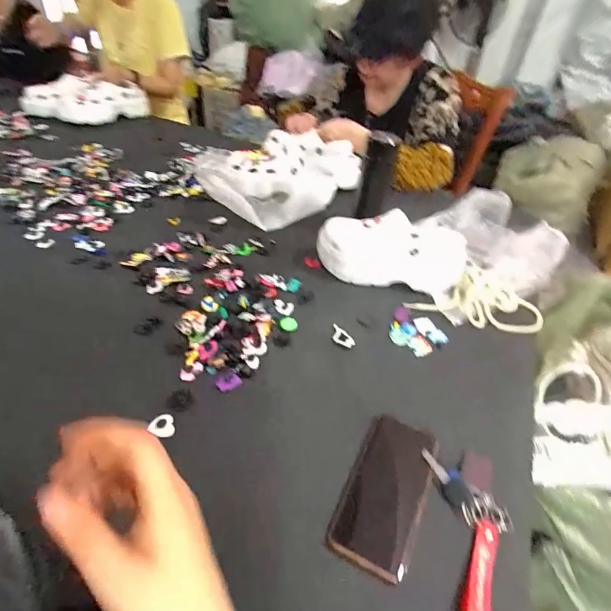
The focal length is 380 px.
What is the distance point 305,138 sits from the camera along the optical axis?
3.018 ft

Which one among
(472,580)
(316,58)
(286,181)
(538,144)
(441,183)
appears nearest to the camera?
(472,580)

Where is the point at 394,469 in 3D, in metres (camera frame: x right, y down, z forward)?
(0.098, 0.181, 0.418)

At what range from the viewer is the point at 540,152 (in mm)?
2167

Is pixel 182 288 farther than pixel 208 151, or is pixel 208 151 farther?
pixel 208 151

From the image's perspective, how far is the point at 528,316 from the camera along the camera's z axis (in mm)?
635

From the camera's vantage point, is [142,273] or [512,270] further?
[512,270]

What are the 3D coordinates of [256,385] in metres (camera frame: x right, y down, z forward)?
(-0.065, 0.105, 0.498)

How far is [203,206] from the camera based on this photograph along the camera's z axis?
0.831m

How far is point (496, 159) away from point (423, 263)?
7.515 feet

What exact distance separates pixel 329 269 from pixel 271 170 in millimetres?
309

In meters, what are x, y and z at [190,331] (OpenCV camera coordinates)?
(-0.167, 0.037, 0.549)

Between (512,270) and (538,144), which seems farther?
(538,144)

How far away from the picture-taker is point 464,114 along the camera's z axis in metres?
1.252

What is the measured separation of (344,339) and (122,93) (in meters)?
1.140

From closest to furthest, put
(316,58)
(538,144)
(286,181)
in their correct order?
1. (286,181)
2. (538,144)
3. (316,58)

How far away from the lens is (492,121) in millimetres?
1300

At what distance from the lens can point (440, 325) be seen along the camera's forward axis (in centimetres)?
59.7

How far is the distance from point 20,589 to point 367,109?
1.238m

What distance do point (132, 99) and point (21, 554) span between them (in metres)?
1.203

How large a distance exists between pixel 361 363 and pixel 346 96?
876mm

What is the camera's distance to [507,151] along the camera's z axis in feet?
7.550

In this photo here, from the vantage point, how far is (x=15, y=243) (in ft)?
2.222
